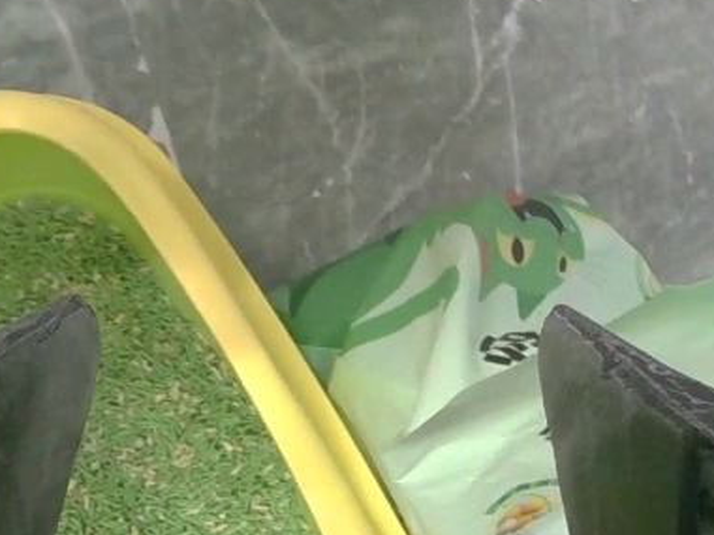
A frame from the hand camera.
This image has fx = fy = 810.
**Question:** Camera-to-spot at pixel (637, 267) range? (in cm)
**Answer:** 38.6 centimeters

**Question:** Looking at this photo, what's the depth of the spot at pixel (487, 269)? (in cm)
**Answer:** 33.1 centimeters

**Question:** how far away is the spot at pixel (694, 485) from the spot at pixel (487, 269)
(in cm)
**Answer:** 25.0 centimeters

